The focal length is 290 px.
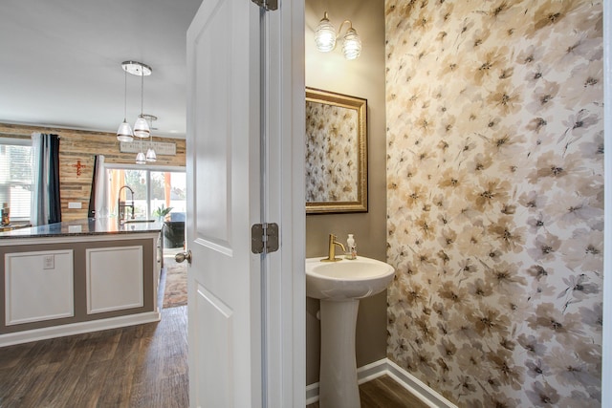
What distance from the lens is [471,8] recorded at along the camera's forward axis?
1.42 m

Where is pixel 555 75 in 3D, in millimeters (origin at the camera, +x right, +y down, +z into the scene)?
(959, -493, 1129)

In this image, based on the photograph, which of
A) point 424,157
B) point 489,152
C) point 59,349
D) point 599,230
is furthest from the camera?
point 59,349

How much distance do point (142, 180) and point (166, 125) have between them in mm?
1571

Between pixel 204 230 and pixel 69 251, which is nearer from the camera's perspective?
pixel 204 230

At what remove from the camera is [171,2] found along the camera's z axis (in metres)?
2.00

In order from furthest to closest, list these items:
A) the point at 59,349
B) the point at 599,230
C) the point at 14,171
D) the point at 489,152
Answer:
the point at 14,171
the point at 59,349
the point at 489,152
the point at 599,230

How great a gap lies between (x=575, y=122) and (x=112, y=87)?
4.22 meters

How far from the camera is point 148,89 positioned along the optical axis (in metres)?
3.57

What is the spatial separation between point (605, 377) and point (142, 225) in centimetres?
374

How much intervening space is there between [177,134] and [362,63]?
5.12 meters

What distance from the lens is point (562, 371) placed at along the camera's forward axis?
112cm

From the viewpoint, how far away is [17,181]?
200 inches

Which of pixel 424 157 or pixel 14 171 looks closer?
pixel 424 157

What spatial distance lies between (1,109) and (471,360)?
20.6 feet

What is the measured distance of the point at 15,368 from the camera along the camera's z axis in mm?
2074

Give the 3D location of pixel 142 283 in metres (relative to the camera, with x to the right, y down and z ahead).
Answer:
(-1.58, 0.77, 2.83)

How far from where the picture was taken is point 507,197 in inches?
50.8

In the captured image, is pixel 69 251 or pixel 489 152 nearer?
pixel 489 152

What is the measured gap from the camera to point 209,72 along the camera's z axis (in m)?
1.17

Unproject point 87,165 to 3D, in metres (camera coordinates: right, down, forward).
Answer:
(-4.04, -0.71, 5.42)

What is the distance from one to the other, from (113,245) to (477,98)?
3.05 metres

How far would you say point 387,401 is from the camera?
1688 millimetres
